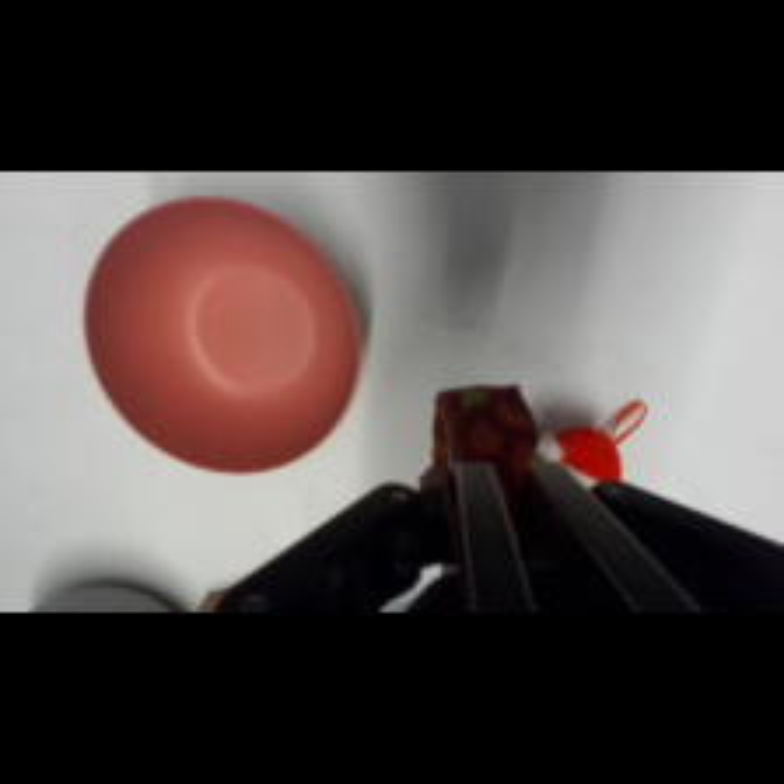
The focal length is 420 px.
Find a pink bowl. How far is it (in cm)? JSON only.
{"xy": [215, 327], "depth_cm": 31.6}
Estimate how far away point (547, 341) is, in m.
0.314
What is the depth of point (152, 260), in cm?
27.6
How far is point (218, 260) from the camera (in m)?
0.300
